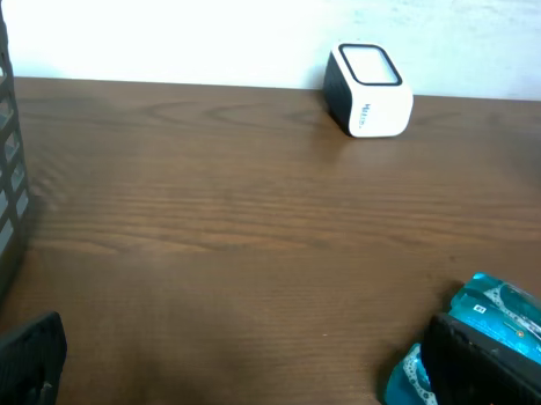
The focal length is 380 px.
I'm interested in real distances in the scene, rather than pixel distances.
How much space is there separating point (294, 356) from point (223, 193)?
0.175 m

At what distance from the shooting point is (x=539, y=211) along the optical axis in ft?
1.406

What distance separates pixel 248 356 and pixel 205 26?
449 millimetres

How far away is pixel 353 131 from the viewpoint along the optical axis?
48.7 cm

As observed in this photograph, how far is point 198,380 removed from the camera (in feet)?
0.739

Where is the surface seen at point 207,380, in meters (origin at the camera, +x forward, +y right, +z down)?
(0.226, -0.038, 0.108)

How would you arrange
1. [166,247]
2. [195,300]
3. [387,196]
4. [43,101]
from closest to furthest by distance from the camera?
[195,300], [166,247], [387,196], [43,101]

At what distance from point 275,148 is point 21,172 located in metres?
0.274

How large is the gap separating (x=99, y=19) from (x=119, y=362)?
45.4 cm

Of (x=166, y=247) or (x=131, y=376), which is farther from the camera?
(x=166, y=247)

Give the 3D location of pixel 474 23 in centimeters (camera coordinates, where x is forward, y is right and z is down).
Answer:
(59.3, 30.9, -27.3)

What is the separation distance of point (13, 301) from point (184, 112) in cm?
31.5

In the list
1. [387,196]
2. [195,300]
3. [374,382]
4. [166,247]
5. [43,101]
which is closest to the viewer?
[374,382]

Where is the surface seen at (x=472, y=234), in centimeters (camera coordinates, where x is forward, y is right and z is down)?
(37.8, 19.4, 3.1)

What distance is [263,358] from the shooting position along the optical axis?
0.801 feet

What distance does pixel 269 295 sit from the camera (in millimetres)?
283

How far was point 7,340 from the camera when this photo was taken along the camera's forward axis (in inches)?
2.92

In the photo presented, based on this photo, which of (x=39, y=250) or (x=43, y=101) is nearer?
(x=39, y=250)

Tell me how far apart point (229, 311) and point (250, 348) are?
31mm

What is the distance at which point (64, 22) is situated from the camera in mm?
478

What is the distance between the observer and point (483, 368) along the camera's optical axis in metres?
0.076

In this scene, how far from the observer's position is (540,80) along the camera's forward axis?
0.680 meters

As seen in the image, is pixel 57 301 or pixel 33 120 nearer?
pixel 57 301
